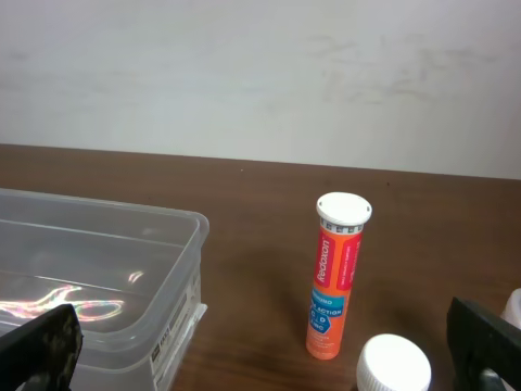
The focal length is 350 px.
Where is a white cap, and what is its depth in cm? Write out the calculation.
Location: (394, 369)
Edge pixels: (358, 362), (428, 362)
Span in the image = 428 - 358 = 70 px
Actual span ~ 3.0 cm
Depth = focal length * actual span / span in the image = 350 * 3.0 / 70 = 15.0 cm
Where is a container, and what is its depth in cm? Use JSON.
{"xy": [343, 207], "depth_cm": 22.2}
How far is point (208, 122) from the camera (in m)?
0.604
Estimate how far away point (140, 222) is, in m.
0.290
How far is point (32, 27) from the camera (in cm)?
58.0
